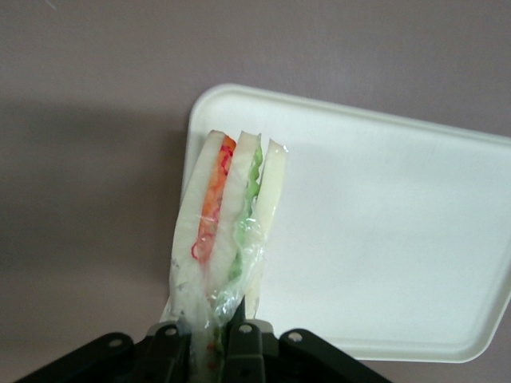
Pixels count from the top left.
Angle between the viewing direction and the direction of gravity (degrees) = 15
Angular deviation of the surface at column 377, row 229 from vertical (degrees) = 90
